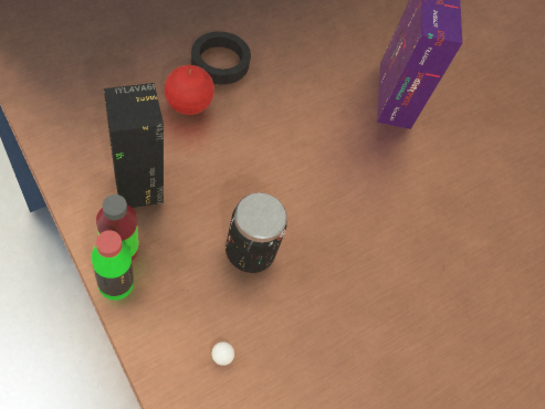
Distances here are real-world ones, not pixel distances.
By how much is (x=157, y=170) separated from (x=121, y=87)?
0.126 m

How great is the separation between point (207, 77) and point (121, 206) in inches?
11.83

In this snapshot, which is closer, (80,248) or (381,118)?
(80,248)

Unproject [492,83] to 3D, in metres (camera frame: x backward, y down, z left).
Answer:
(-1.098, -0.223, -0.402)

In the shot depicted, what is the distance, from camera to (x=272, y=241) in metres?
0.755

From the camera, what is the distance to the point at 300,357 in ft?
2.569

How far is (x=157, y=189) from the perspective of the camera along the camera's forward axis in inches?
32.43

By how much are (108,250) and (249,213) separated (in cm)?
18.5

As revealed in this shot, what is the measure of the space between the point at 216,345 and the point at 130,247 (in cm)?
17.1

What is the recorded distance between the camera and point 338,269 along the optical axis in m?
0.857

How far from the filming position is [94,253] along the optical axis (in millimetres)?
697

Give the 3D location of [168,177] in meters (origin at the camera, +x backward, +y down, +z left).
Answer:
(-0.886, -0.042, 0.161)

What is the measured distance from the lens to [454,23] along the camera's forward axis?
0.855 m

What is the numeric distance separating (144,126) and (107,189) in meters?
0.205

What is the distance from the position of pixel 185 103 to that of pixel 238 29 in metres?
0.250

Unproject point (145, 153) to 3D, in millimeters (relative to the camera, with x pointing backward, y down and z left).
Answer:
(-737, -66, 165)

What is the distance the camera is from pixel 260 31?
1.075 meters

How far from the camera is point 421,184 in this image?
95.7 centimetres

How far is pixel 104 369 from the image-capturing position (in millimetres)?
1514
